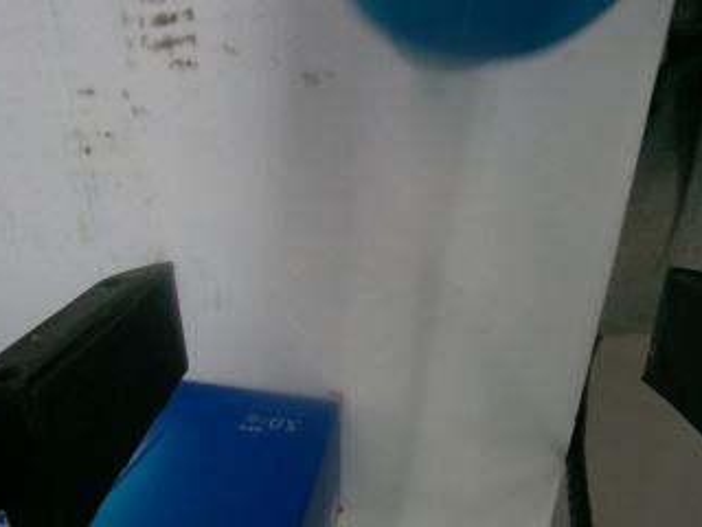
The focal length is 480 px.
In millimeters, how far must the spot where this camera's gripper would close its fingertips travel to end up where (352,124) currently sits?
152

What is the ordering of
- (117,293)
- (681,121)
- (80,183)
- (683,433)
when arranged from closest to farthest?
(117,293)
(80,183)
(681,121)
(683,433)

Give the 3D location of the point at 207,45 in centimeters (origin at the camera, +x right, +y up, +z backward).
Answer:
(-7.3, 11.0, -24.1)

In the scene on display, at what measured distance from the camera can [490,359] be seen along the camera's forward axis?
0.273 metres

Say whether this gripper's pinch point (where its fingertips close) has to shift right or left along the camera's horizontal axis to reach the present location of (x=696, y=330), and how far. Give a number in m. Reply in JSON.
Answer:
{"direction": "right", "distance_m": 0.045}

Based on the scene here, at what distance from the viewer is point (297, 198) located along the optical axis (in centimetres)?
26.0

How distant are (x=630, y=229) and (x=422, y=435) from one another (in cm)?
20.7

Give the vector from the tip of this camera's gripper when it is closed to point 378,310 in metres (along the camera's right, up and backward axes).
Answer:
(0.002, -0.021, -0.162)

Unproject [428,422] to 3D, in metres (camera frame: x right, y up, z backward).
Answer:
(0.049, -0.099, -0.294)

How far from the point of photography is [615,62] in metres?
0.212

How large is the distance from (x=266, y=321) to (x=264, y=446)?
0.234 ft

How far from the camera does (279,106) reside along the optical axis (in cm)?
24.5

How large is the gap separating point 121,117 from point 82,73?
0.098 feet

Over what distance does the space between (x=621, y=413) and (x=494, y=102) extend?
975mm

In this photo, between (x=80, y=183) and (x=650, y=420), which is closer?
(x=80, y=183)

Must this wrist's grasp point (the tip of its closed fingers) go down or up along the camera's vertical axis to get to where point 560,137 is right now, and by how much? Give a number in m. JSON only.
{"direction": "up", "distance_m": 0.068}

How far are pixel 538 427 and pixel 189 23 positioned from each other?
0.296 meters

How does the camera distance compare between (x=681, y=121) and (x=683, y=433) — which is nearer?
(x=681, y=121)

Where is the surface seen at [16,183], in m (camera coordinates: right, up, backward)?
(-0.200, 0.048, -0.287)

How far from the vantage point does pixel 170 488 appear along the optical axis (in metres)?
0.234

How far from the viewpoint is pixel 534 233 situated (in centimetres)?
24.5

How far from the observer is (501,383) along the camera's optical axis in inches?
10.89

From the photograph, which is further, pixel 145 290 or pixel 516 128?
pixel 516 128

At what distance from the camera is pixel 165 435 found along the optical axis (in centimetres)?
26.6

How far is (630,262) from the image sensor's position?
1.098 feet

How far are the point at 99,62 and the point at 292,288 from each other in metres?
0.159

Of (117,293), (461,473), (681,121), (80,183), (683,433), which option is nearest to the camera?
(117,293)
